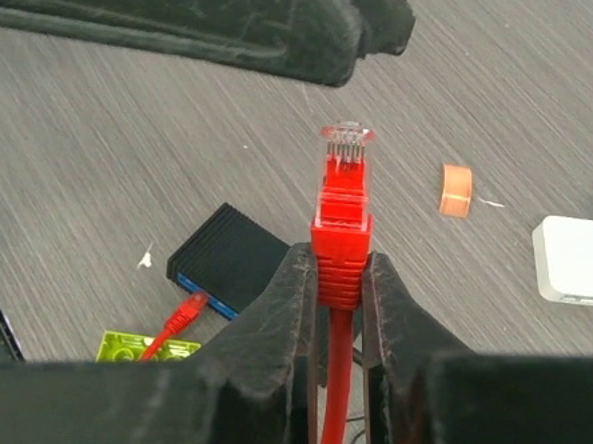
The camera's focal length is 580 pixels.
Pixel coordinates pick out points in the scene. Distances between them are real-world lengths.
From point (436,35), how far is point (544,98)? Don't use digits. Thirteen centimetres
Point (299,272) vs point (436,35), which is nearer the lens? Point (299,272)
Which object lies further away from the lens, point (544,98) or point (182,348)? Point (544,98)
